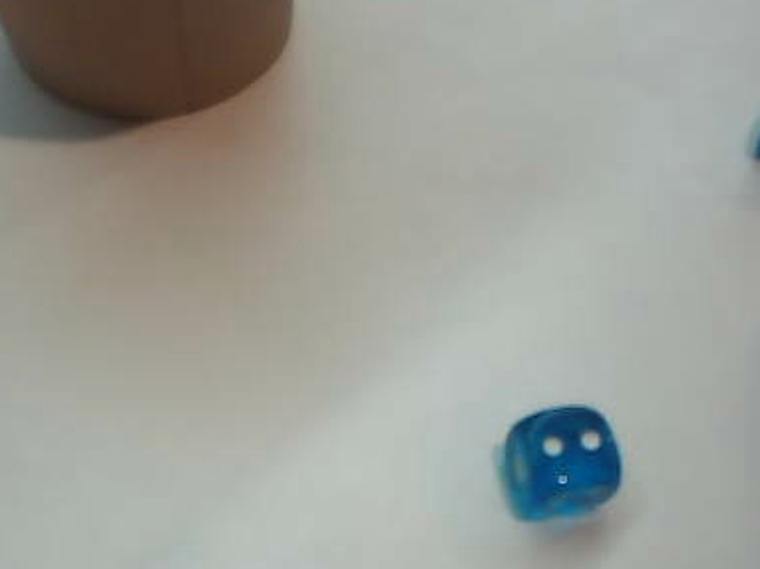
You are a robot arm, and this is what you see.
Would you mind estimating how wide the blue die at (560, 466) is? [centimeters] Return JSON.
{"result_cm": 1.4}
Give the depth of the blue die at (560, 466) relative to the camera. [centimeters] Return JSON.
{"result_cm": 11.2}
